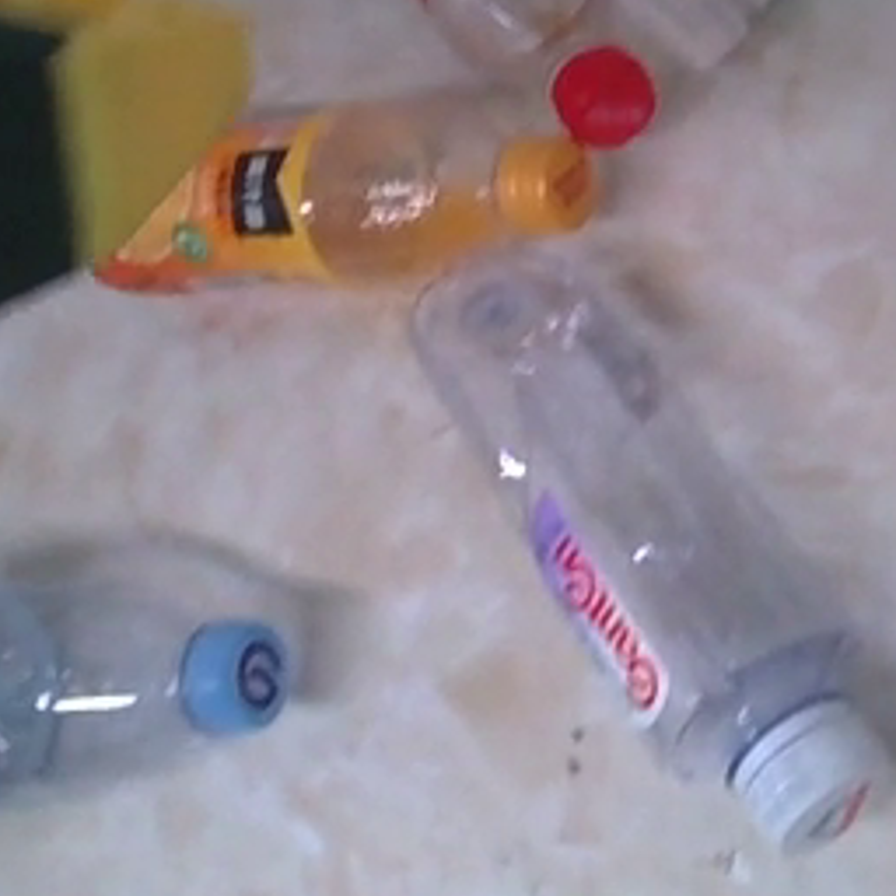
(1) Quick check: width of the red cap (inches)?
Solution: 1.2
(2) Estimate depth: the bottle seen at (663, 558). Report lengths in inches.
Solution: 13.1
